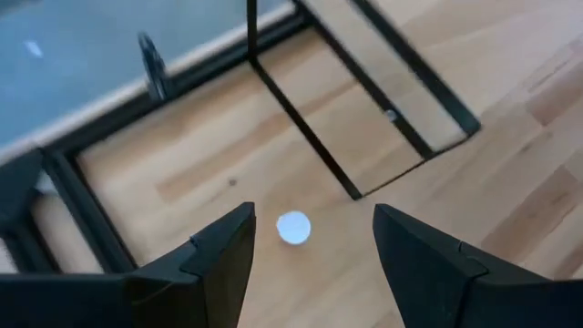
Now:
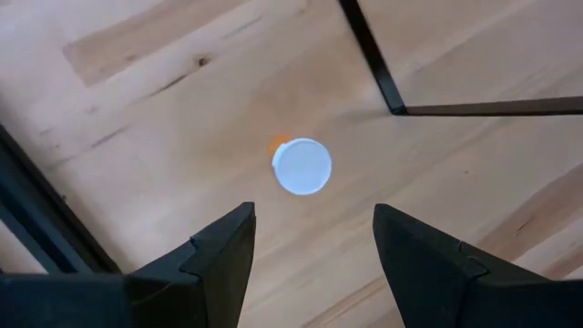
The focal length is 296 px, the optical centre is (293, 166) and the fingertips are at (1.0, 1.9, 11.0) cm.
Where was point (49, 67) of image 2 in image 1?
[147, 197]
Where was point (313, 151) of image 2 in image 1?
[300, 218]
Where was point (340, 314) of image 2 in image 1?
out of view
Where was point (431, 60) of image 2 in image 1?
[370, 166]
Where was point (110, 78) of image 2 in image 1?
[180, 199]
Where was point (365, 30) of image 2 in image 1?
[327, 153]
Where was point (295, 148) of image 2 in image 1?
[288, 216]
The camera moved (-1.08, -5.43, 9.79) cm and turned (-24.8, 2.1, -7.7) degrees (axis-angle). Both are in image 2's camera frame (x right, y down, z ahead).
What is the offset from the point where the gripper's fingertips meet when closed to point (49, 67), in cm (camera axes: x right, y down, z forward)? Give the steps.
Match in image 1: (147, 197)
Lens distortion: small
With the camera's turn undone = (147, 197) rotated by (24.8, -2.1, 7.7) degrees = (129, 42)
Disparity in x = 129 - 49 = 80 px
Pixels from centre = 129 - 293 = -164 px
Depth = (focal length * move right - pixels from centre * move ahead) / disparity = (296 * (-1.08) - (-164) * 9.79) / 80 = (-319.68 - (-1605.56)) / 80 = 1285.88 / 80 = 16.1 cm
Right of the camera = (x - centre x) * depth / focal length = (49 - 293) * 16.1 / 296 = -13.3 cm
Down from the camera = (y - centre y) * depth / focal length = (67 - 166) * 16.1 / 296 = -5.4 cm
Offset = (right, down, depth) - fingertips = (-13.3, -5.4, 16.1) - (1.0, 1.9, 11.0) = (-14.3, -7.3, 5.1) cm
Would closing now pinch that exact spot? no
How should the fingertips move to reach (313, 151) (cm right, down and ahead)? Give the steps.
Match in image 1: (300, 218)
Lens distortion: small
With the camera's turn undone = (300, 218) rotated by (24.8, -2.1, 7.7) degrees = (291, 88)
Disparity in y = 88 - 151 = -63 px
Pixels from centre = 88 - 166 = -78 px
Depth = (focal length * move down - pixels from centre * move ahead) / disparity = (296 * (-5.43) - (-78) * 9.79) / (-63) = (-1607.28 - (-763.62)) / (-63) = -843.66 / (-63) = 13.4 cm
Right of the camera = (x - centre x) * depth / focal length = (313 - 293) * 13.4 / 296 = 0.9 cm
Down from the camera = (y - centre y) * depth / focal length = (151 - 166) * 13.4 / 296 = -0.7 cm
Offset = (right, down, depth) - fingertips = (0.9, -0.7, 13.4) - (1.0, 1.9, 11.0) = (-0.1, -2.6, 2.4) cm
Would closing now pinch that exact spot? no
